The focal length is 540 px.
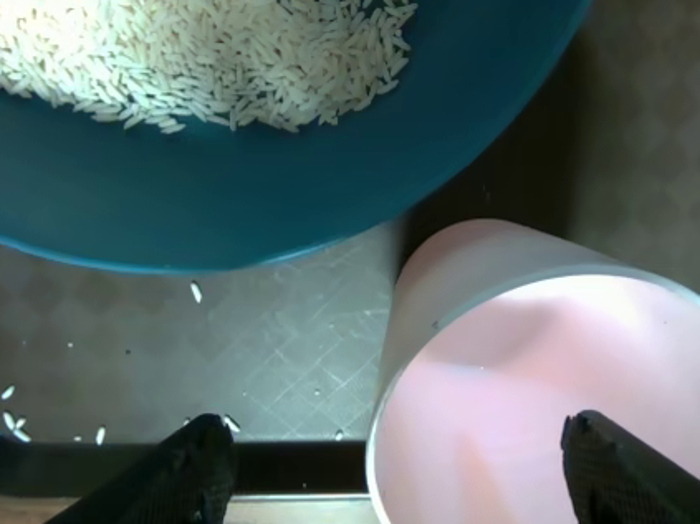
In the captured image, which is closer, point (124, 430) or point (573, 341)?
point (573, 341)

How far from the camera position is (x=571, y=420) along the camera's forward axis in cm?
9.1

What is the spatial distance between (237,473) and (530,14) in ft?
0.563

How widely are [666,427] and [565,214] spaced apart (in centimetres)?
7.4

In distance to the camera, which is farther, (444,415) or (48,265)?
(48,265)

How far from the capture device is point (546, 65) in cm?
11.3

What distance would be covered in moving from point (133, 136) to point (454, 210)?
3.86 inches

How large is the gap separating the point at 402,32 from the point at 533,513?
133 millimetres

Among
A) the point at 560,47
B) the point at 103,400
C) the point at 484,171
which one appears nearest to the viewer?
the point at 560,47

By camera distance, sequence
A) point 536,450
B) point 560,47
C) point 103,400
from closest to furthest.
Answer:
point 560,47
point 536,450
point 103,400

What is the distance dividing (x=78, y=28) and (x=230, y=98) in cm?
4.3

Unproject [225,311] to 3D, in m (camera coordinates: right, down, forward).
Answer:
(-0.040, 0.016, 0.182)

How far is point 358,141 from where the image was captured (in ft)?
0.491

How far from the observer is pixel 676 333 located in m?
0.112

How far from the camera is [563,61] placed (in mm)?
157

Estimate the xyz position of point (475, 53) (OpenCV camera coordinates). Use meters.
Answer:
(0.032, -0.054, 0.135)

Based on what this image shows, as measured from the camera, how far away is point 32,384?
0.627 ft

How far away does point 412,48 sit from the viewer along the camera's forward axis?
151 mm

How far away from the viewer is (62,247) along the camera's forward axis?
0.411ft

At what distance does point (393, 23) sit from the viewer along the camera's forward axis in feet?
0.493

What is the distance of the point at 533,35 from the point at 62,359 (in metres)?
0.176

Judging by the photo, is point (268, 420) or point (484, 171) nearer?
point (484, 171)

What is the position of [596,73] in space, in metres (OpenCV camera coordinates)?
(0.076, -0.058, 0.157)
